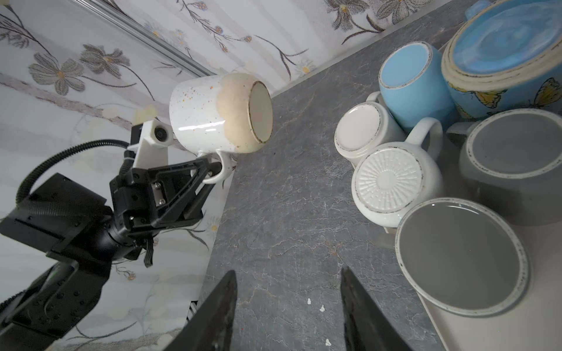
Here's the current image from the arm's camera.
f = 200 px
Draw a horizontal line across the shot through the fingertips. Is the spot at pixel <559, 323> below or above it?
In the shot, the spot at pixel <559, 323> is below the fingertips.

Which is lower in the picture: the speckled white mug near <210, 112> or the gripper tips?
The gripper tips are lower in the picture.

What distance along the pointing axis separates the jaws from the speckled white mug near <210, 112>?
About 0.148 metres along the axis.

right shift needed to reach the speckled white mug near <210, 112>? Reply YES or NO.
NO.

